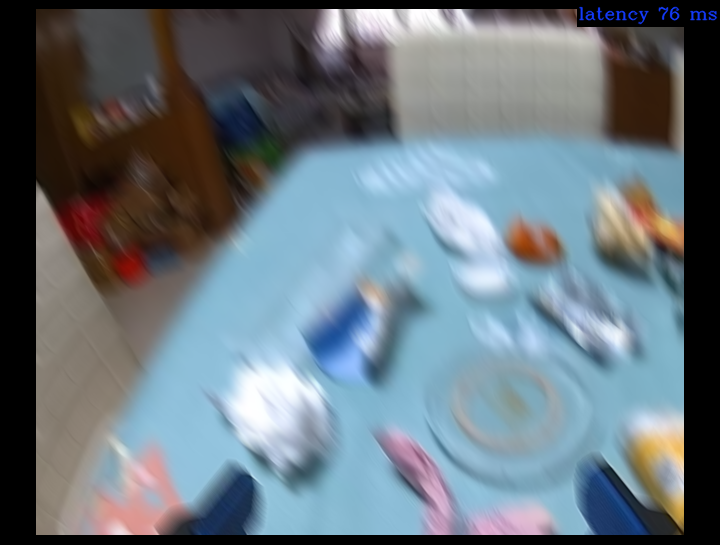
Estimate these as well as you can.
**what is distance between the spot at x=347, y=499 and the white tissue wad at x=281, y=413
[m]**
about 0.050 m

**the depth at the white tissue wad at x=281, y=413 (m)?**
about 0.173 m

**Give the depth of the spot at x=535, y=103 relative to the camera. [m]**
about 0.653 m

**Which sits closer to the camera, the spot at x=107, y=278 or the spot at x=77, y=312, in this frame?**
the spot at x=77, y=312

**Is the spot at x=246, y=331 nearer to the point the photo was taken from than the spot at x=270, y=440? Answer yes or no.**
no

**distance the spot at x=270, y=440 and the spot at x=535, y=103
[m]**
about 0.720 m

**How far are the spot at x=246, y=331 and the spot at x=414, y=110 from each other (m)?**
about 0.560 m

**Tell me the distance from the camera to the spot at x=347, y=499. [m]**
about 0.161 m

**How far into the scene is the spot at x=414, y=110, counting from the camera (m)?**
about 0.694 m

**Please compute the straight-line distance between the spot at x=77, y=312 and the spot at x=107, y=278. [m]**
about 1.986 m

